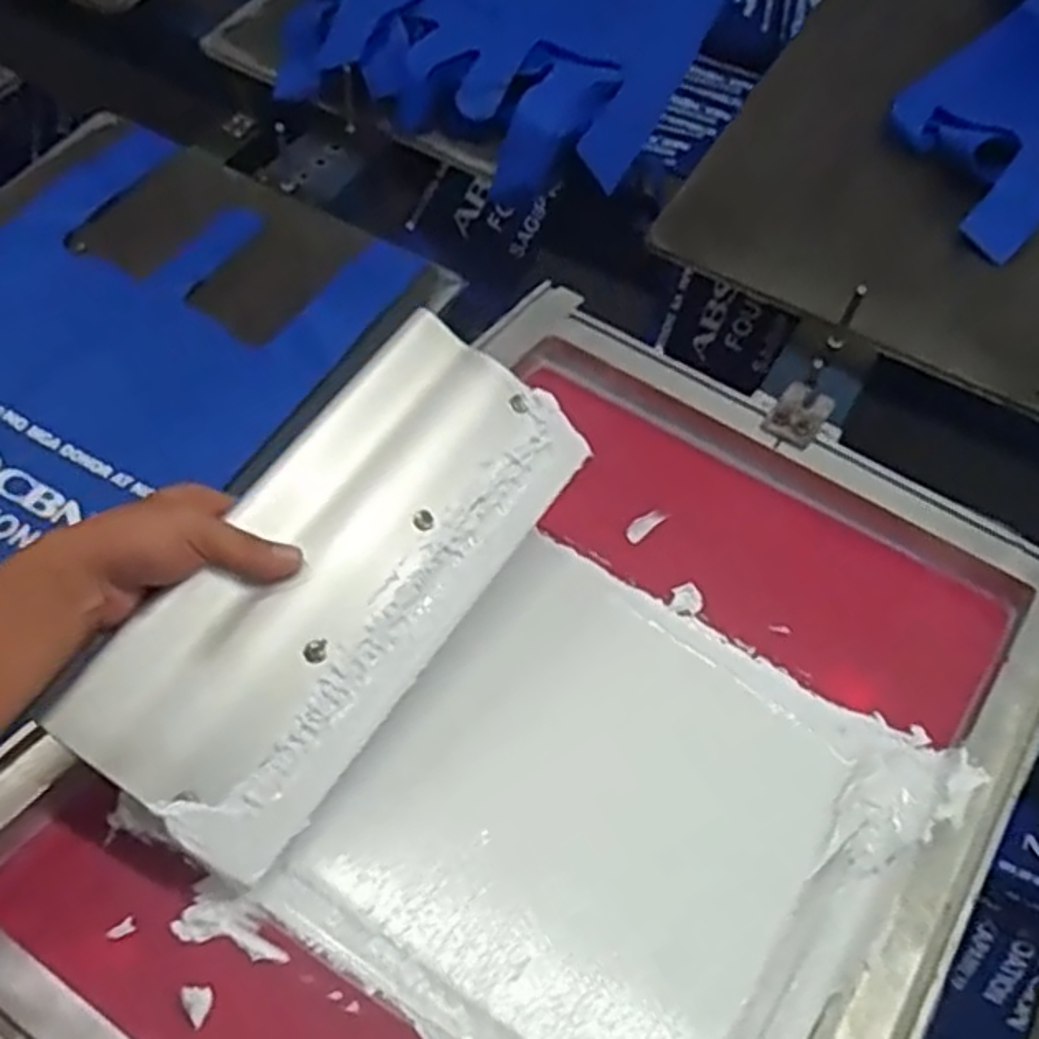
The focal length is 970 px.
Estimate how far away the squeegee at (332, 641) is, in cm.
56.3
